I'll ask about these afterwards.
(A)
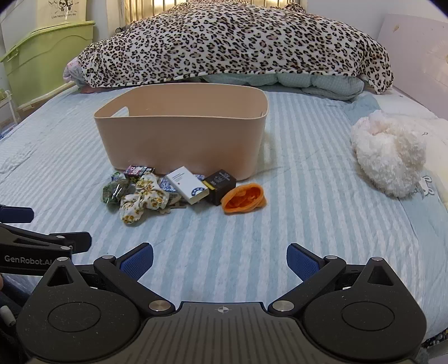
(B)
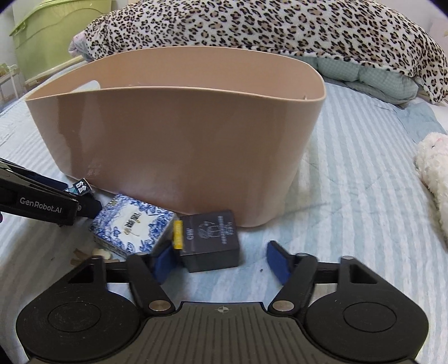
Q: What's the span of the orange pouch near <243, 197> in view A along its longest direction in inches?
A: about 2.4 inches
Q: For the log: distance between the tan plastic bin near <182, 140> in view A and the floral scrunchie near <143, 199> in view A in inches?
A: about 3.9 inches
